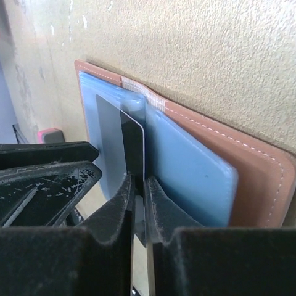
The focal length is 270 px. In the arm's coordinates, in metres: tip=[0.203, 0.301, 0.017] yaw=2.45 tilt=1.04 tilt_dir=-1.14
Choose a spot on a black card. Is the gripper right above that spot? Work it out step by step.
Black card: pixel (135, 145)
Where the gripper would land: (154, 174)
Offset right in the picture: about -0.001 m
Offset up in the picture: about 0.021 m
Picture right, in the arm's axes = (cos(yaw), sin(yaw)) = (cos(2.45), sin(2.45)) = (-0.770, 0.638)
Picture up, in the arm's axes = (-sin(yaw), cos(yaw)) = (-0.638, -0.770)
Move = offset right * picture right + offset up * picture up = -0.001 * (-0.770, 0.638) + 0.021 * (-0.638, -0.770) = (-0.013, -0.017) m
Target = tip + move = (0.203, 0.301) + (-0.013, -0.017) = (0.190, 0.284) m
Distance to move = sqrt((-0.013)^2 + (-0.017)^2) = 0.021 m
Lined up (within 0.02 m)? 0.021 >= 0.02, so no
